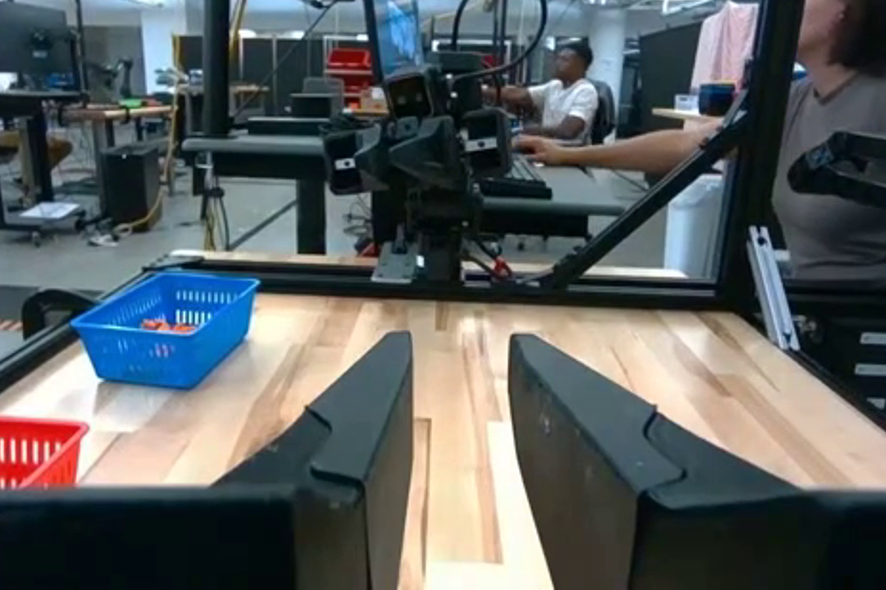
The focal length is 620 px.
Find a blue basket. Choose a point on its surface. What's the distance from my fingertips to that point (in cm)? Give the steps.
Where the fingertips would meet: at (463, 360), depth ≈ 11.0 cm
Blue basket: at (144, 358), depth ≈ 51.4 cm
Forward = object depth − fingertip depth = 51.4 − 11.0 = 40.4 cm
Right of the fingertips ≈ -22.9 cm
Down from the fingertips ≈ 6.9 cm
Straight-line distance = √(forward² + right² + down²) = √(40.4² + (-22.9)² + 6.9²) = 46.9 cm
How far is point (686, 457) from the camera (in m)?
0.064
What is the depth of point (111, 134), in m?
4.371
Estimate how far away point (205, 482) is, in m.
0.406
